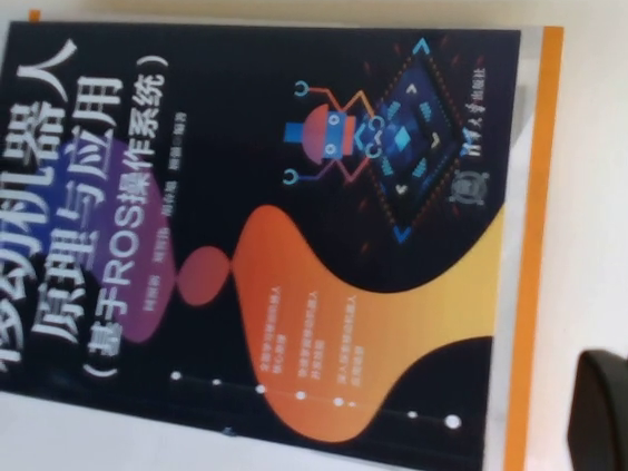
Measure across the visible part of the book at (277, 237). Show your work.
True span: about 15.8 cm
Endpoints: (275, 441), (281, 27)
Span in the image = sqrt((281 - 275)^2 + (441 - 27)^2) = 414 px
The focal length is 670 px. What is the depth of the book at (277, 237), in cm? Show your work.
Distance = focal length * true span / span in the image = 670 * 15.8 / 414 = 25.6 cm
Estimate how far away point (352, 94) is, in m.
0.256
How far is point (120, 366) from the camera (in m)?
0.266
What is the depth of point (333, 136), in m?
0.256
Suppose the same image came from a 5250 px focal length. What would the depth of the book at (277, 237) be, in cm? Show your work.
Distance = focal length * true span / span in the image = 5250 * 15.8 / 414 = 200.4 cm
